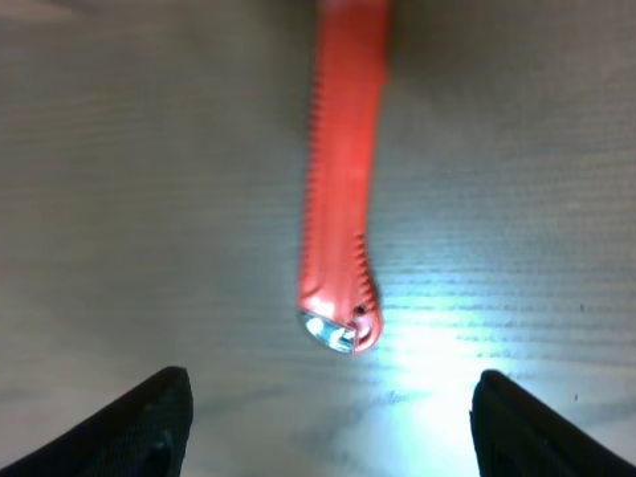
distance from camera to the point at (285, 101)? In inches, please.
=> It's 6.8 in away.
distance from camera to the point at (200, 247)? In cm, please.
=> Somewhere near 19.9 cm.
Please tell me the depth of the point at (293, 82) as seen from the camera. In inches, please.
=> It's about 6.7 in away.
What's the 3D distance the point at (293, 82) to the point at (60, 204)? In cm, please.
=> The distance is about 12.4 cm.
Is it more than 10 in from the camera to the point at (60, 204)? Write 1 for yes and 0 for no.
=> 0
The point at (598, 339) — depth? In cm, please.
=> Its depth is about 18.6 cm.
